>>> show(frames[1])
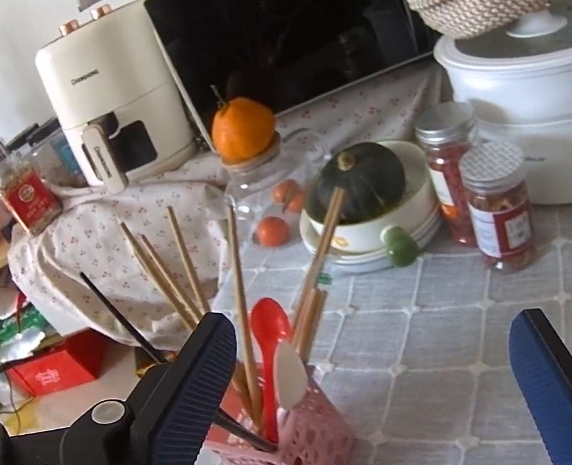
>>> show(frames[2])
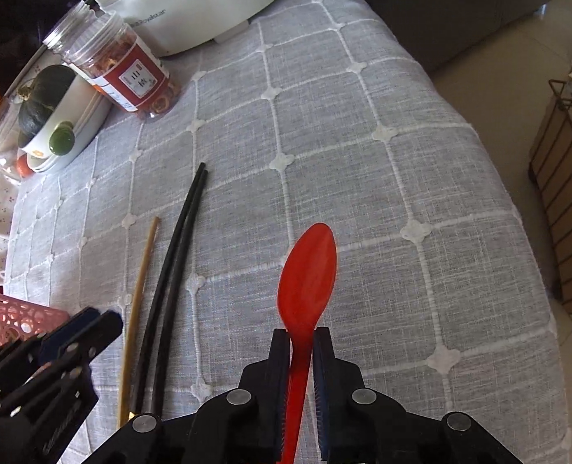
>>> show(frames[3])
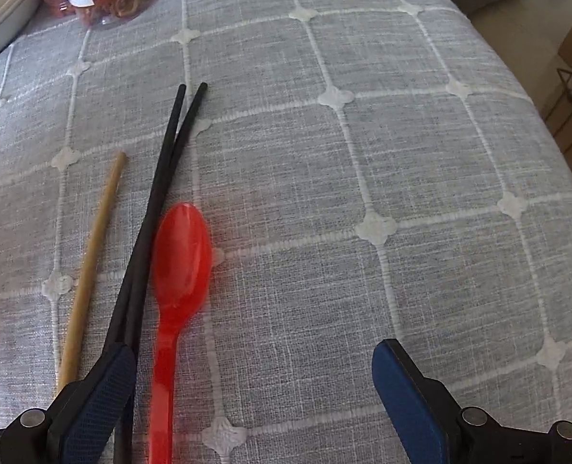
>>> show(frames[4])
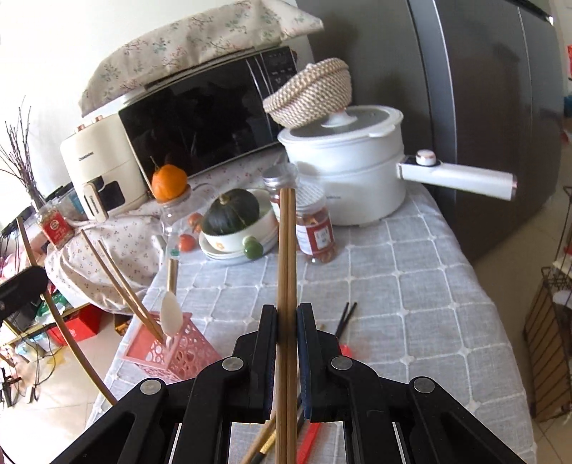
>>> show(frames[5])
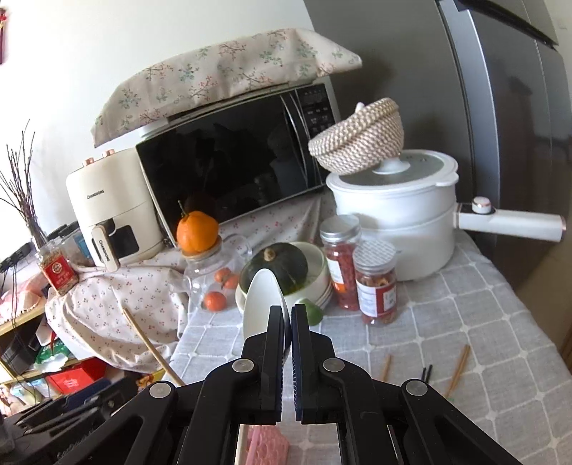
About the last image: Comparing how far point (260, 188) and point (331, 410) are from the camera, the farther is point (260, 188).
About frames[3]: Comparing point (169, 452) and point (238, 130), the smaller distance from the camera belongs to point (169, 452).
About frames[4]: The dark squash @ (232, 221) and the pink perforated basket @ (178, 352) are 26.0 cm apart.
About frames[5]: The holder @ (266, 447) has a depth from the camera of 18.4 cm.
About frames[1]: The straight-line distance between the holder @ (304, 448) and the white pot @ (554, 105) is 36.1 cm.
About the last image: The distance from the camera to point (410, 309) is 36.8 cm.
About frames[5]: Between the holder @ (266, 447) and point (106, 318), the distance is 58.9 cm.
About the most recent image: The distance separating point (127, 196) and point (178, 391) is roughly 63.3 cm.
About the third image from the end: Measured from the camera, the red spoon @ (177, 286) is 12.6 cm away.
